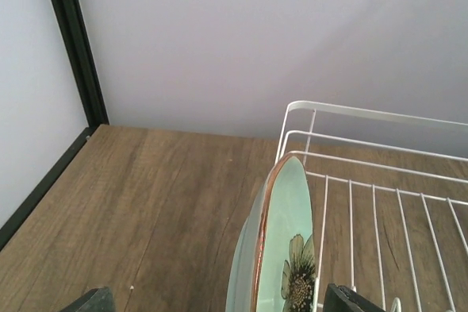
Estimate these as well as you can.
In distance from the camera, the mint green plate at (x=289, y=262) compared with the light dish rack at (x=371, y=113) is closer.
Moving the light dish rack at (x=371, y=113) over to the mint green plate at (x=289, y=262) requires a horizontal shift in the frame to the left.
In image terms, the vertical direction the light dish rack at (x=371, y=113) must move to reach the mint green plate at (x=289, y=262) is down.
